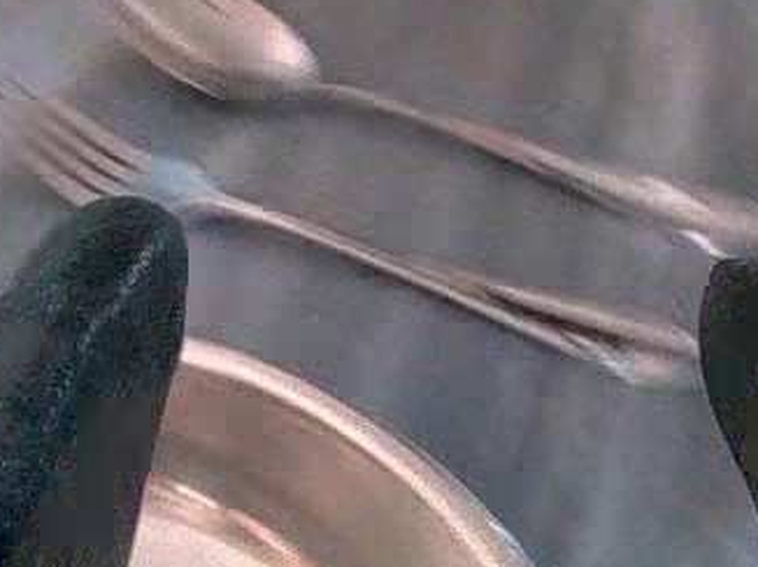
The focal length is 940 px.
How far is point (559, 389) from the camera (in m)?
0.195
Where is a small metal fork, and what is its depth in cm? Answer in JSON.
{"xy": [87, 163], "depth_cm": 23.3}
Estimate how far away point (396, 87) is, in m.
0.268
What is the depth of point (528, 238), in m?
0.227
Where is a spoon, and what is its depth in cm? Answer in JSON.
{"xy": [196, 26], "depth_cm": 27.6}
